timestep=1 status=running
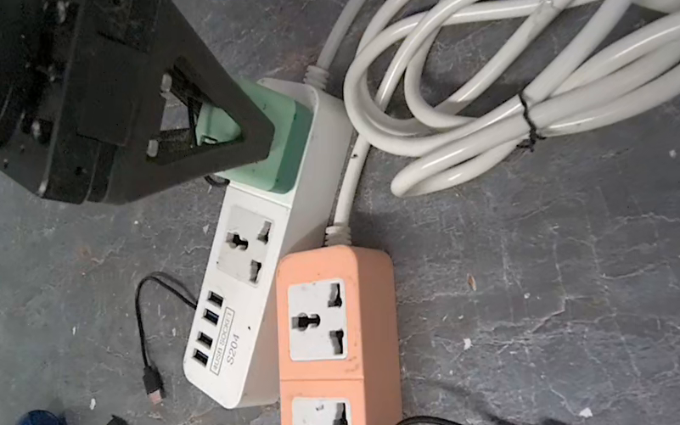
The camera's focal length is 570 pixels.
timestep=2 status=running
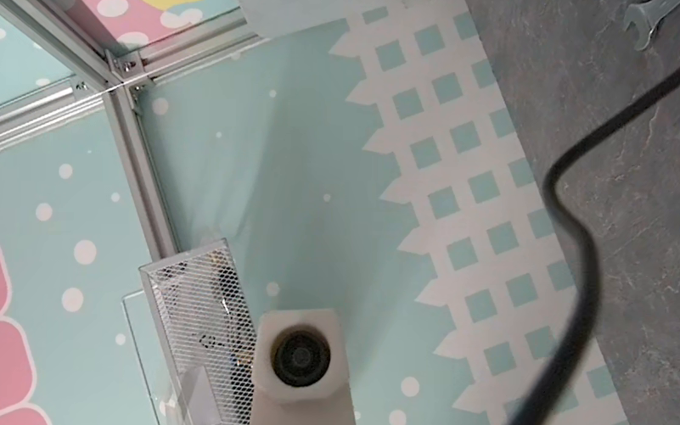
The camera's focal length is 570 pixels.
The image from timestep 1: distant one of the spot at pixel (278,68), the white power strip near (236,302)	spot at pixel (278,68)
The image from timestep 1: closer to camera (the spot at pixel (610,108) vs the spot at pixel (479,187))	spot at pixel (610,108)
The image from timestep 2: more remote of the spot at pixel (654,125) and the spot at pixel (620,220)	spot at pixel (620,220)
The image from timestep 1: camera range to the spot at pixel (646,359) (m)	0.21
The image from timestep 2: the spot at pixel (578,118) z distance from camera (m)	0.46
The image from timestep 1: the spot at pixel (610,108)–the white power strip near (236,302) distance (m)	0.19
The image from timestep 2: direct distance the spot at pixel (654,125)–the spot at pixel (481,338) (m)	0.35
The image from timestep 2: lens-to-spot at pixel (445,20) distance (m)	0.72
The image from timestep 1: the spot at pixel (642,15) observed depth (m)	0.22
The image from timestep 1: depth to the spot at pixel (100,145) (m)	0.18
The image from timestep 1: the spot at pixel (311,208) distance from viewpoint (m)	0.29
